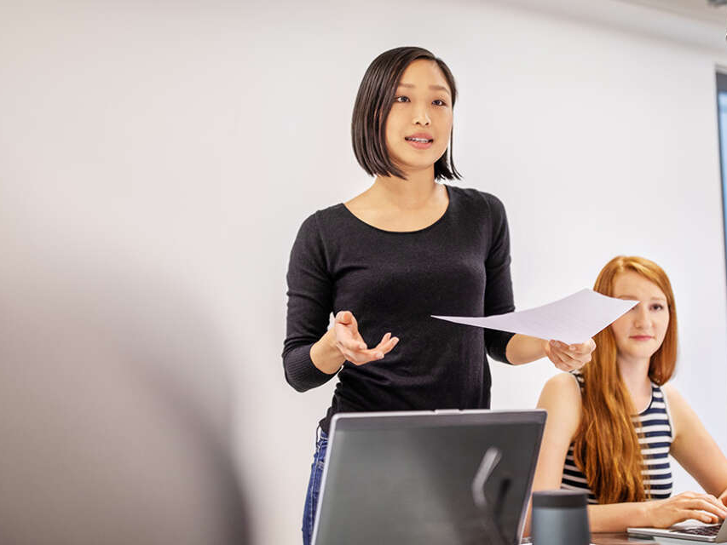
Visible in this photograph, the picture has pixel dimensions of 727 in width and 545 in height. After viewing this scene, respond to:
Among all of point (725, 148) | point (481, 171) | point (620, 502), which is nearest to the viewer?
point (620, 502)

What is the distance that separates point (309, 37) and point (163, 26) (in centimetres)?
52

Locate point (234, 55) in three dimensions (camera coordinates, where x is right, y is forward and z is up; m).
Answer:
(-0.43, 2.97, 0.74)

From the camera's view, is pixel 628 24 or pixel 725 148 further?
pixel 725 148

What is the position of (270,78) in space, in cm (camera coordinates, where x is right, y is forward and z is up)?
(-32, 302, 67)

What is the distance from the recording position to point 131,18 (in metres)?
2.81

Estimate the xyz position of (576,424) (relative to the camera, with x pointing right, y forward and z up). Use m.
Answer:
(0.53, 2.12, -0.38)

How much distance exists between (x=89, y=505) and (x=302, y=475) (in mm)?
682

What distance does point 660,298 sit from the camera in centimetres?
229

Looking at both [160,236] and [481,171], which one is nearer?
[160,236]

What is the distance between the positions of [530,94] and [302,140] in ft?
3.58

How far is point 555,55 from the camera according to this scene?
144 inches

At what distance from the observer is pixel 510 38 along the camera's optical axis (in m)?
3.55

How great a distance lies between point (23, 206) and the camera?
8.58 feet

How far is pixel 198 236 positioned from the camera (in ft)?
9.37

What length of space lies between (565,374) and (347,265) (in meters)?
0.64

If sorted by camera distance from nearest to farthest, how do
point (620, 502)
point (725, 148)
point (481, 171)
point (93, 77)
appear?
1. point (620, 502)
2. point (93, 77)
3. point (481, 171)
4. point (725, 148)

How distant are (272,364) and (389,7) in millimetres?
1419

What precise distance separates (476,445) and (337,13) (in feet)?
7.49

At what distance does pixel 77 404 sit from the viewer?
2634 mm

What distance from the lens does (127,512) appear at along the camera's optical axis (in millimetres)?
2666

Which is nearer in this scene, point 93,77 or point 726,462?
point 726,462

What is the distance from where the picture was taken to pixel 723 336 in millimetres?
3971
